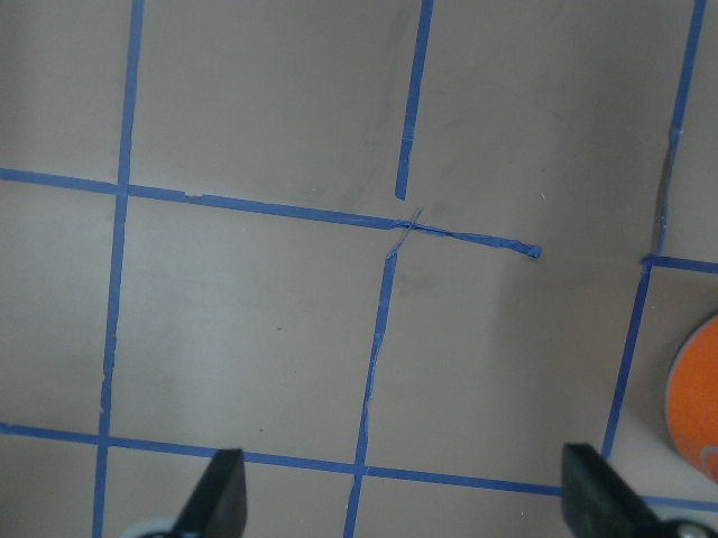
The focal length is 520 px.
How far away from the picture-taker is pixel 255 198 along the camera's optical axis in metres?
0.463

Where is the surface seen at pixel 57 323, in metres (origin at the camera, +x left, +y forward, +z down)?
(0.276, 0.474, 0.048)

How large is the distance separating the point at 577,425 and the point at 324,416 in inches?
9.57

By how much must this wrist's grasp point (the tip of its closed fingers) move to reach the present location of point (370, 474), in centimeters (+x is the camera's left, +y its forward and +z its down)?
(0.2, 34.2, 13.9)

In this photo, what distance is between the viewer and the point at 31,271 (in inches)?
18.37

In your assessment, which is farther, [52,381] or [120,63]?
[52,381]

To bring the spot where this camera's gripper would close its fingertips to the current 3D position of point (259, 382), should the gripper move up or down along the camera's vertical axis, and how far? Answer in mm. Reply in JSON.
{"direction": "down", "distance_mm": 47}

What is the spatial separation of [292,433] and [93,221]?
0.868 ft

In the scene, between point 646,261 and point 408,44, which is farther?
point 646,261

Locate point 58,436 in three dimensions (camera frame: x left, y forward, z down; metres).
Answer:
(0.284, 0.489, 0.157)

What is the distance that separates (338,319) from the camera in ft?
1.577

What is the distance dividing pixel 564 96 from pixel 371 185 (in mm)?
187

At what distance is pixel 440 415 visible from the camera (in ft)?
1.628

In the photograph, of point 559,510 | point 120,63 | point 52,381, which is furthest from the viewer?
point 559,510

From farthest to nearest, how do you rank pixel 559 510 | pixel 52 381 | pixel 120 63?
1. pixel 559 510
2. pixel 52 381
3. pixel 120 63

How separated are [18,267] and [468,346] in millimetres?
415

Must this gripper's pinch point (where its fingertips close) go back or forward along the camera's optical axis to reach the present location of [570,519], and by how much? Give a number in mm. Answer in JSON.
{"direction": "back", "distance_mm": 20}

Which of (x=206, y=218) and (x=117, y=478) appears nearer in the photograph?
(x=206, y=218)

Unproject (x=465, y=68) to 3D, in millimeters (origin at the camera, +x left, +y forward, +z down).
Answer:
(-91, 453, -176)

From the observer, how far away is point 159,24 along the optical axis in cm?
44.1

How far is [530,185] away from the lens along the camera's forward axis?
1.538 feet

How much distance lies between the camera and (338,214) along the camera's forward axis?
46.8cm

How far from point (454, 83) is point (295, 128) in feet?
0.474

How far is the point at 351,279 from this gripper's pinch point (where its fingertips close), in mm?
320

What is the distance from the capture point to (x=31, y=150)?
0.452 meters

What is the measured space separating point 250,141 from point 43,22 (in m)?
0.199

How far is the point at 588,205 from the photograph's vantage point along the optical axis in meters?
0.473
